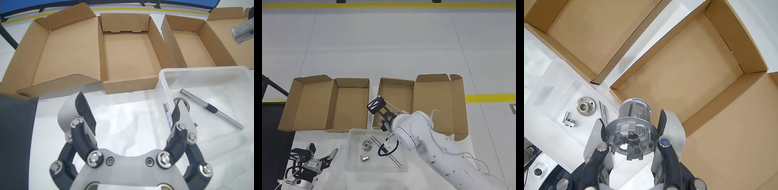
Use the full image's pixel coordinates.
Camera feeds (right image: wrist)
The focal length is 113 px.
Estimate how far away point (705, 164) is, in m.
0.27
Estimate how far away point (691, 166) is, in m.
0.27
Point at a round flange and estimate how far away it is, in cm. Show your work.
Location: (585, 106)
Edge pixels: (586, 96), (586, 116)
Apparent span = 116 - 96 = 20 px
Real span ~ 5.7 cm
Depth = focal length * real span / apparent span = 113 * 5.7 / 20 = 32.2 cm
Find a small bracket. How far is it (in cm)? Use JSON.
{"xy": [568, 121], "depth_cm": 32.3}
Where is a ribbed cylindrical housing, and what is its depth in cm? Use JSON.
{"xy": [634, 130], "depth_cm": 10.3}
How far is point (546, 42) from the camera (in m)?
0.24
